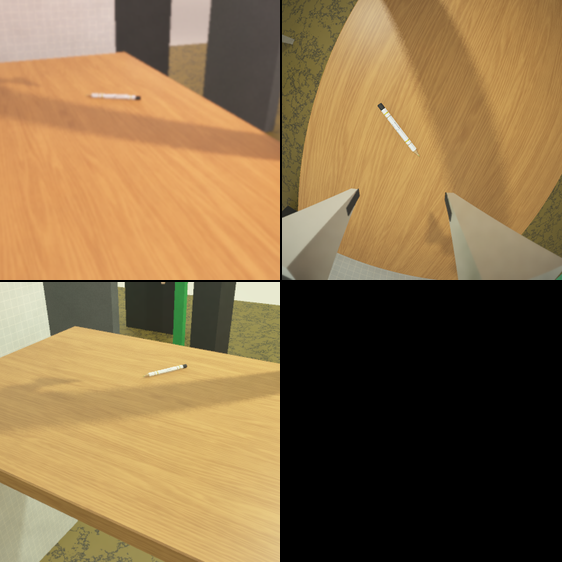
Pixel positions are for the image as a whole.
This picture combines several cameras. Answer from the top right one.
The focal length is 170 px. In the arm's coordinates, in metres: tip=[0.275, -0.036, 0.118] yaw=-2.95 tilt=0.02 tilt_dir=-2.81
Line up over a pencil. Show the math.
Pencil: at (397, 128)
Where the gripper would land: (410, 133)
Error right in the picture ≈ -0.021 m
Error up in the picture ≈ 0.009 m
Picture right, in the arm's axes = (cos(yaw), sin(yaw)) = (cos(-2.95), sin(-2.95)) = (-0.982, -0.190)
Picture up, in the arm's axes = (-sin(yaw), cos(yaw)) = (0.190, -0.982)
Move = error right * picture right + error up * picture up = -0.021 * (-0.982, -0.190) + 0.009 * (0.190, -0.982) = (0.022, -0.005) m
New position = tip + move = (0.275, -0.036) + (0.022, -0.005) = (0.297, -0.041) m
Length of the move = sqrt(0.022^2 + (-0.005)^2) = 0.023 m
Lined up to begin with (within 0.02 m)? 0.023 >= 0.02, so no
